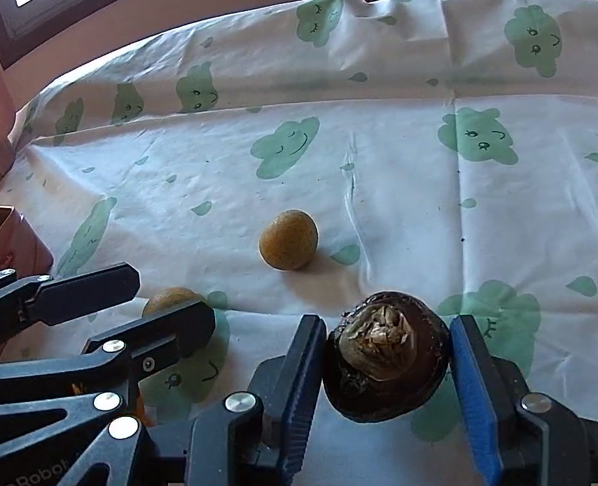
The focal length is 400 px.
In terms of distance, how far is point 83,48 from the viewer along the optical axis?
1.067 m

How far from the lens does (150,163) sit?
0.293 m

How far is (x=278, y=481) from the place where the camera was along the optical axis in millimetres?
69

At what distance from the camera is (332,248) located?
185 millimetres

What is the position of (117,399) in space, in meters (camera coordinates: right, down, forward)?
(-0.047, 0.039, 0.088)

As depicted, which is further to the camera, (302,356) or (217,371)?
(217,371)

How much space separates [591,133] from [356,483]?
23.4 centimetres

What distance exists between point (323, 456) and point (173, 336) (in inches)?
2.61

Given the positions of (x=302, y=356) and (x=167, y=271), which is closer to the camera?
(x=302, y=356)

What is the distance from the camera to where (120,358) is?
0.354 feet

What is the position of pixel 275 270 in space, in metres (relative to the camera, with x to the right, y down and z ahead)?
(-0.011, 0.013, 0.186)

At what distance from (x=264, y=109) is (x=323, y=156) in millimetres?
95

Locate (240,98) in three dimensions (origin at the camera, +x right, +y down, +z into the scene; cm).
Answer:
(-5.2, -11.8, 31.6)

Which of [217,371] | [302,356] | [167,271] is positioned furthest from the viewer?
[167,271]

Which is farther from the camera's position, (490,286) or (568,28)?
(568,28)

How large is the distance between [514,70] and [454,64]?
4.5 cm

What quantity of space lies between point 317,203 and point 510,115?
0.140 meters

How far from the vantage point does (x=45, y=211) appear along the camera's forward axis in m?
0.297

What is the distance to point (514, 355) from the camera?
12.2cm

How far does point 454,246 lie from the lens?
0.163 metres

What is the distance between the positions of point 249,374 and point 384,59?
0.770 feet

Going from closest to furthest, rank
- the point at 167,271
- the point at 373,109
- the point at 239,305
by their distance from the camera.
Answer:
the point at 239,305 < the point at 167,271 < the point at 373,109

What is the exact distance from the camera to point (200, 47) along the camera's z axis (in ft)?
1.106
